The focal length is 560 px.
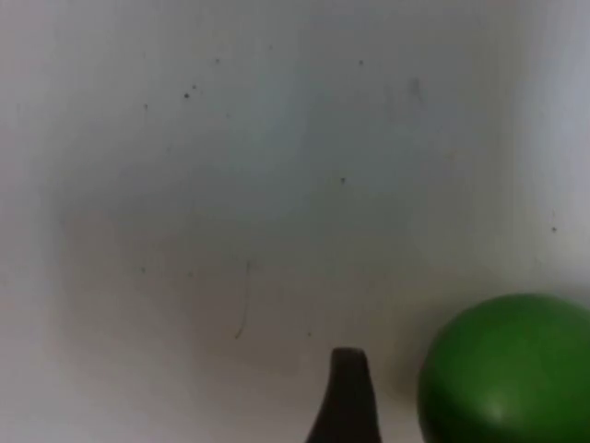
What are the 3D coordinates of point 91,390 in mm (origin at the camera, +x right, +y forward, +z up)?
(-52, 145, -39)

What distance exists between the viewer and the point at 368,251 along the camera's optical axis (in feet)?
0.43

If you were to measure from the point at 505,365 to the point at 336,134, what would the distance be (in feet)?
0.19

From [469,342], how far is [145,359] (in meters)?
0.08

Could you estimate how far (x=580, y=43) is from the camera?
0.12 meters

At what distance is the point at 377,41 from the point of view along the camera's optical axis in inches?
4.68

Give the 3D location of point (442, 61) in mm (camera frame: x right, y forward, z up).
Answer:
(31, 119, 37)

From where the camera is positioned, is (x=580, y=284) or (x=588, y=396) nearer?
(x=588, y=396)

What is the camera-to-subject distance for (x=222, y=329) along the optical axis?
0.452ft

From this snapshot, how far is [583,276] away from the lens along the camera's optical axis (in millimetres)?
128

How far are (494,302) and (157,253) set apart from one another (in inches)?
3.00

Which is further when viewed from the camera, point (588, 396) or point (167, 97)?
point (167, 97)

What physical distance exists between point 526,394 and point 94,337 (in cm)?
10.0

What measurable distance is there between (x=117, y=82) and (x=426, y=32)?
0.07m

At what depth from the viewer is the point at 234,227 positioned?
0.431ft

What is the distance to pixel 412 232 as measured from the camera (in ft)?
0.42

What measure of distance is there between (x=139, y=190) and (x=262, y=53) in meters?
0.04

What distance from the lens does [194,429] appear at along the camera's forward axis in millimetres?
145

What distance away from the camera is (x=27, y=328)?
0.14 meters

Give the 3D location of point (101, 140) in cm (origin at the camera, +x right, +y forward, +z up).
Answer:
(-4.4, 12.9, 2.2)
